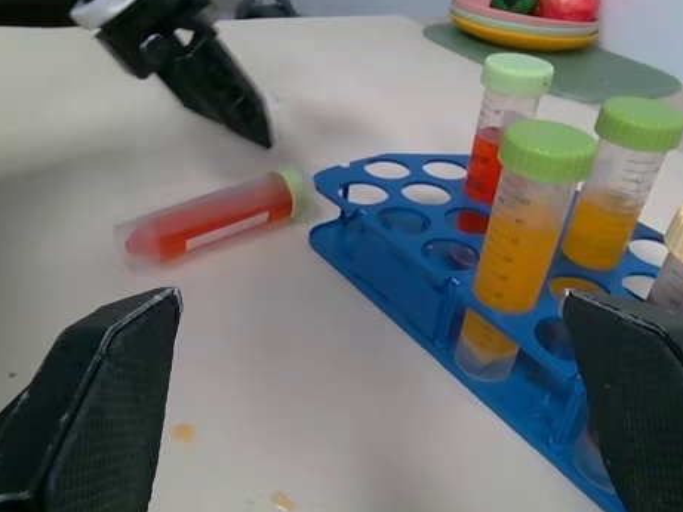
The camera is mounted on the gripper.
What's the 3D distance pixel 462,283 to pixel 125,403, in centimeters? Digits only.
20.2
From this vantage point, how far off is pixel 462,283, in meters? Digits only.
0.256
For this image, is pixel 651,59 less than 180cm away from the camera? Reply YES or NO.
YES
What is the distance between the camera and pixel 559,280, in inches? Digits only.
10.6
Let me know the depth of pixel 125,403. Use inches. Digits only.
2.8
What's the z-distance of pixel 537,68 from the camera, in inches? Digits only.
11.3
